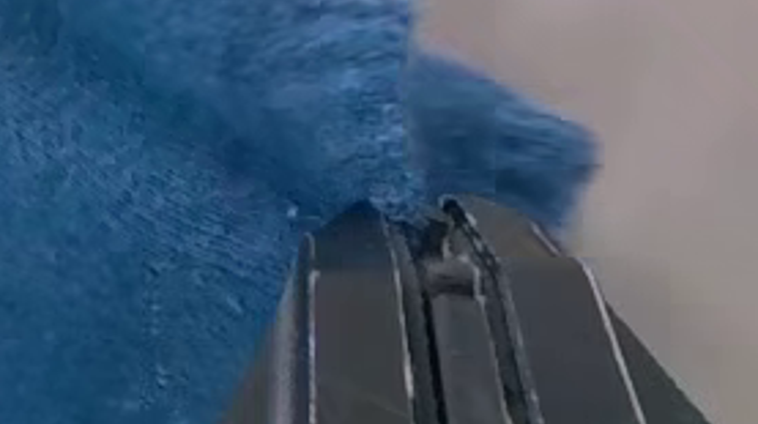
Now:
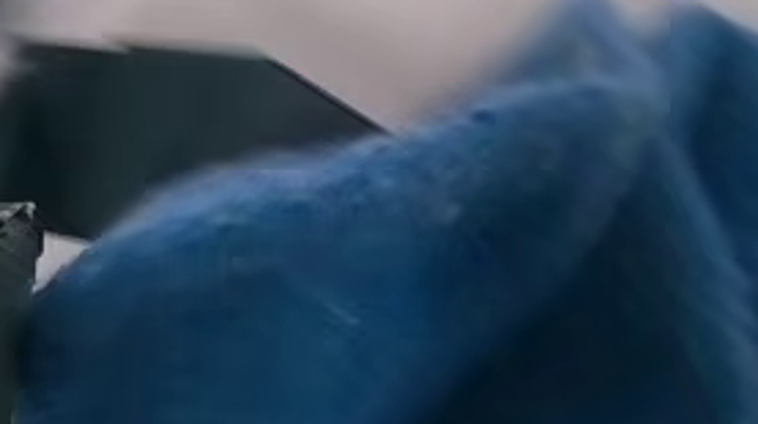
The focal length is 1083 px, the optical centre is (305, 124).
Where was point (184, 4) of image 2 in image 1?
out of view
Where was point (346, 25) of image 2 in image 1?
hidden
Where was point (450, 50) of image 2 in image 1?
hidden
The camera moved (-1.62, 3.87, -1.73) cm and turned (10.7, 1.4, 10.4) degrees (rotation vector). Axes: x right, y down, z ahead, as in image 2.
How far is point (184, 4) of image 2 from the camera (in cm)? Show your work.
Same point in image 1: out of view, so can't triangulate
Depth ≈ 19.8 cm
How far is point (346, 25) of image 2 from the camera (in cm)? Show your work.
Same point in image 1: hidden, so can't triangulate
Depth ≈ 18.3 cm
